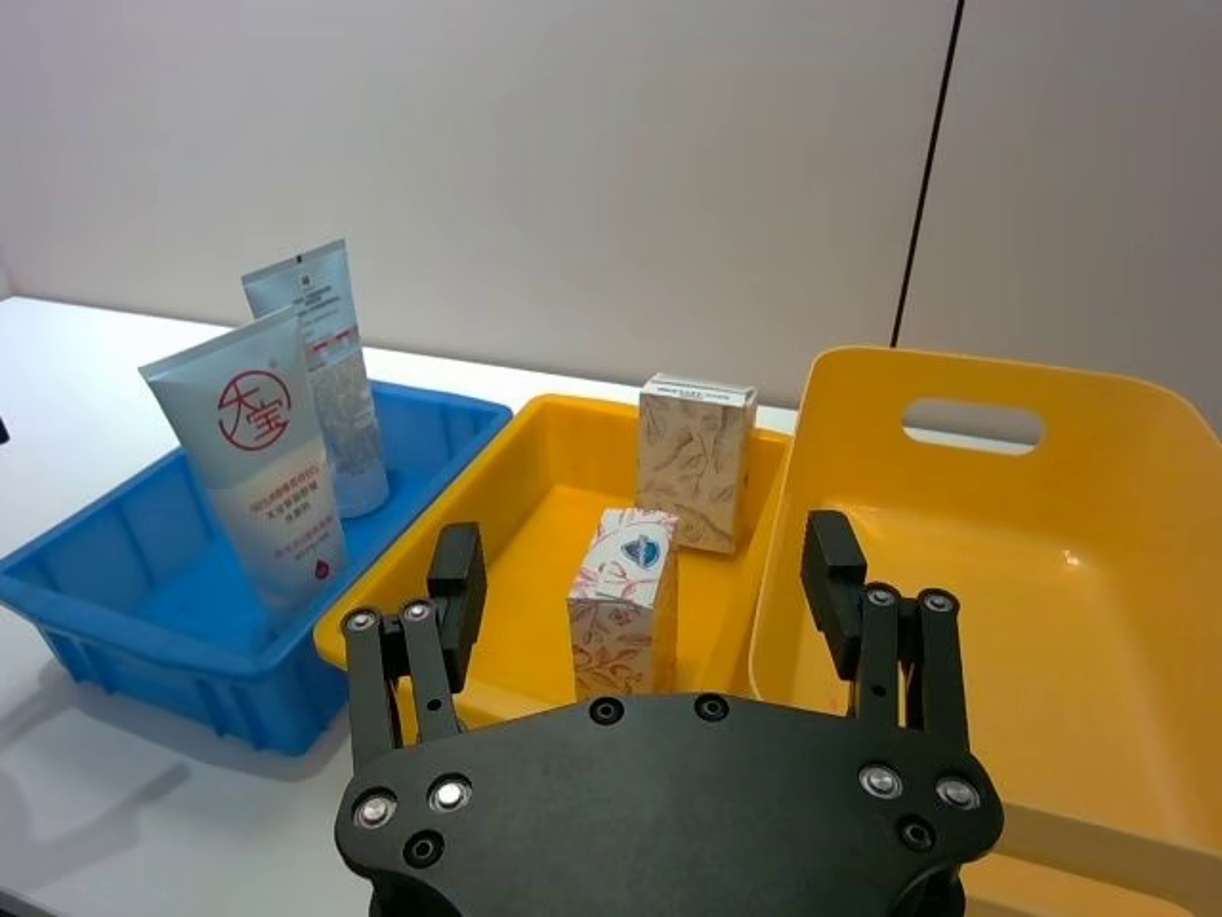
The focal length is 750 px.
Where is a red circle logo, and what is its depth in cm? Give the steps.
Pixel: (254, 409)
Edges: (254, 371), (254, 449)
Size in the image = 449 - 371 = 78 px
Actual size ≈ 3.5 cm
Distance from the camera = focal length * actual size / size in the image = 750 * 3.5 / 78 = 33.7 cm
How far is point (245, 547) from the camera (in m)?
0.352
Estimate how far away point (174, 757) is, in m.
0.346
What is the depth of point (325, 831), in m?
0.315
